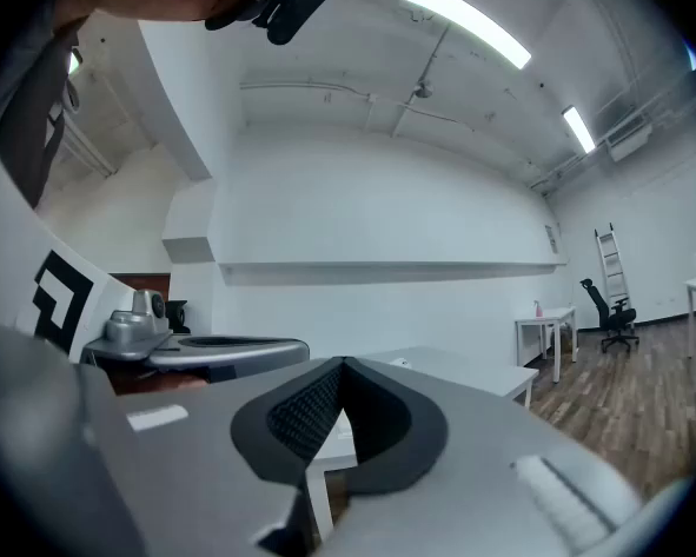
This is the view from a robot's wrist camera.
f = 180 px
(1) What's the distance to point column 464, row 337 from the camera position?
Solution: Around 1.61 m.
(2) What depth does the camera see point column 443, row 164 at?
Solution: Around 1.85 m.
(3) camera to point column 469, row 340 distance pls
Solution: Around 1.61 m.
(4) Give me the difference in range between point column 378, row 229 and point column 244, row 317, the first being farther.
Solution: Around 0.19 m.
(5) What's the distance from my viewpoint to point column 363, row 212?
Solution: Around 1.47 m.
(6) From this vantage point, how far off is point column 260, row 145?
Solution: Around 1.39 m.
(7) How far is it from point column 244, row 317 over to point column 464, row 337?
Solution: Around 2.08 m.
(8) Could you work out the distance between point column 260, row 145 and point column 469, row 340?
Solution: Around 2.94 m.
